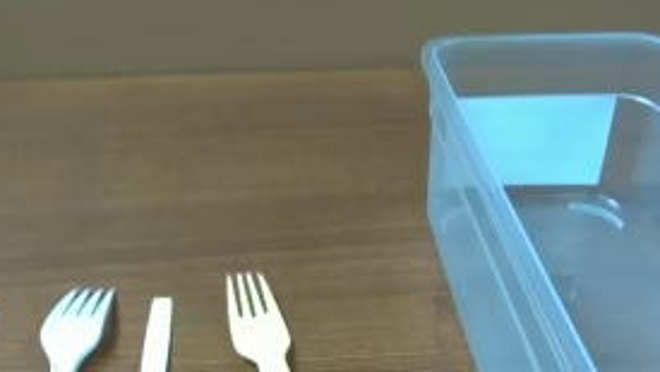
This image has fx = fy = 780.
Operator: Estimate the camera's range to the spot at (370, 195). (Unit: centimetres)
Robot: Depth: 47cm.
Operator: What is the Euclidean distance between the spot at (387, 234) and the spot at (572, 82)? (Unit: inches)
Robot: Best guess: 5in.
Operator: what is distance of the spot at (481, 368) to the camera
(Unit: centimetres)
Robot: It's roughly 34cm from the lens.
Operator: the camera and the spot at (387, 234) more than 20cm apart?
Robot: yes
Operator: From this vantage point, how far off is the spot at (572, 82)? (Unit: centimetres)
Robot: The spot at (572, 82) sits about 42cm away.
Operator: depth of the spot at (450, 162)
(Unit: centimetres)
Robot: About 36cm from the camera.
